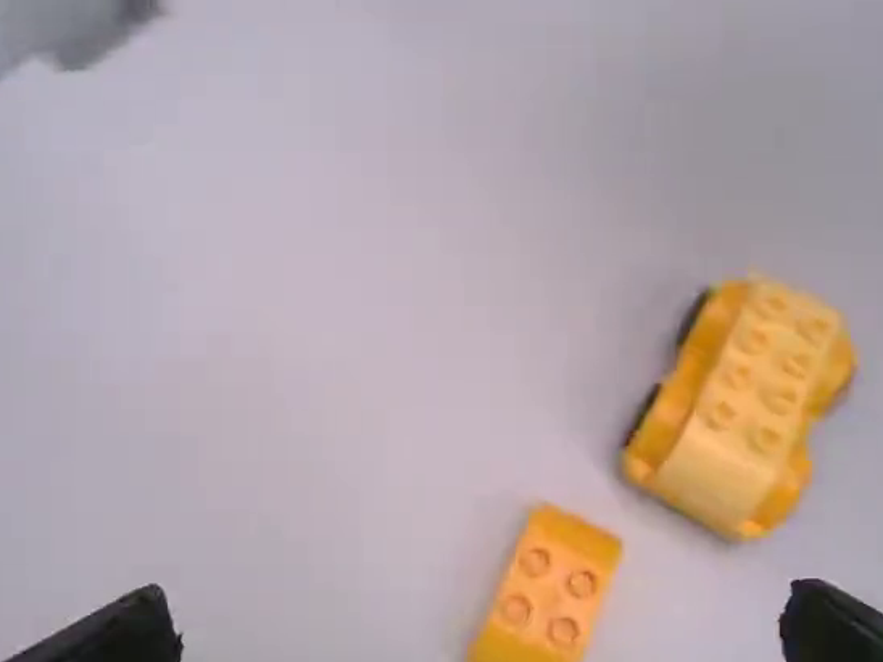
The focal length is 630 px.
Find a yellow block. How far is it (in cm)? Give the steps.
Location: (526, 653)
Opposite edges: (499, 587), (592, 629)
Span in pixels = √((592 − 499)² + (629 − 587)²) = 102 px
Real span ≈ 3.1 cm
Depth = focal length × real span / span in pixels = 630 × 3.1 / 102 = 19.1 cm
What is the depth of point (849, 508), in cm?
23.4
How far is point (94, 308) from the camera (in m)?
0.26
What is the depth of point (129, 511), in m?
0.23
